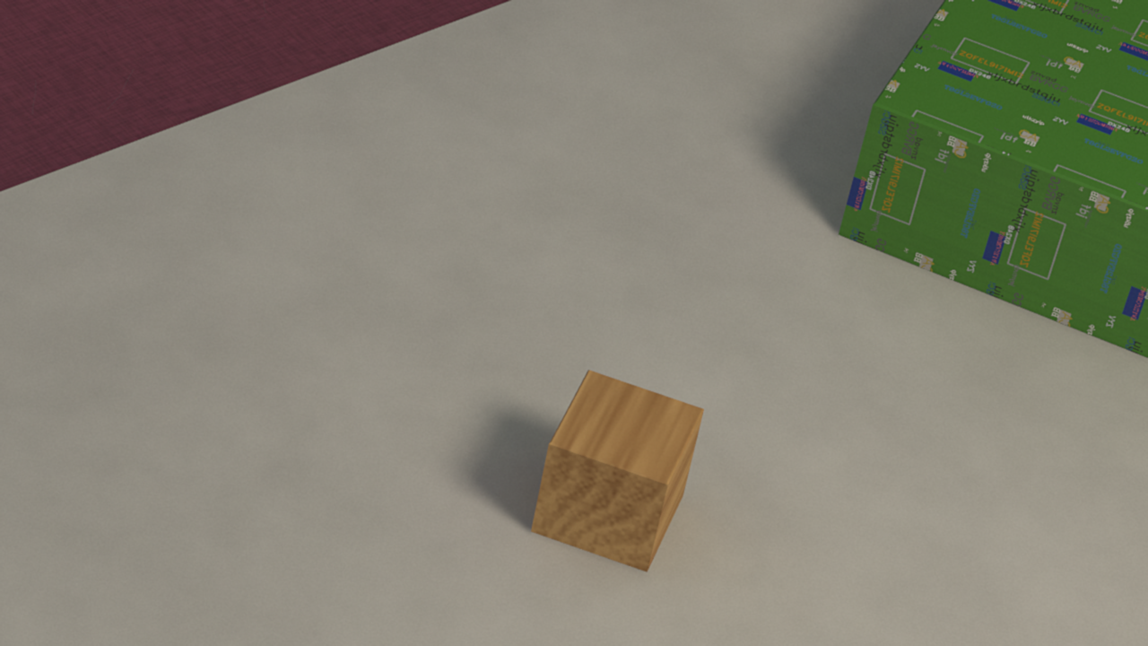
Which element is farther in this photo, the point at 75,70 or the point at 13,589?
the point at 75,70

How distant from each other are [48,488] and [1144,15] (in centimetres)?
44.6

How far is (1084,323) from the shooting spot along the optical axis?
3.806ft

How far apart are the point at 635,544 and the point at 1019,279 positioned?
206mm

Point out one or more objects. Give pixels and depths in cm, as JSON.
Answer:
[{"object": "cube", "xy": [616, 470], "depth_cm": 101.7}]

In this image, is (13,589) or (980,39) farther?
(980,39)

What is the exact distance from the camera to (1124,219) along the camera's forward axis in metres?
1.13

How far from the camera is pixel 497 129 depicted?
47.26 inches

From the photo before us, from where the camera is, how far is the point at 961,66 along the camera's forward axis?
1.17 meters

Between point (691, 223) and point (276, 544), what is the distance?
0.748 feet

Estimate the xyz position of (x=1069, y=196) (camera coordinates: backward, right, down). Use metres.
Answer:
(-1.133, 0.169, -0.043)

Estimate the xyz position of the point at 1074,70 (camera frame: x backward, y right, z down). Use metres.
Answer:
(-1.180, 0.178, -0.090)

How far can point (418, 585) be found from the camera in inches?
40.09

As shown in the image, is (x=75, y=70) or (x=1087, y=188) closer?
(x=1087, y=188)

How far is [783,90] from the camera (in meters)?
1.25

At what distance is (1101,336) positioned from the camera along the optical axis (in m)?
1.16

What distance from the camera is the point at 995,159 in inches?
44.78

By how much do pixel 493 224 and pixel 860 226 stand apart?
131 mm
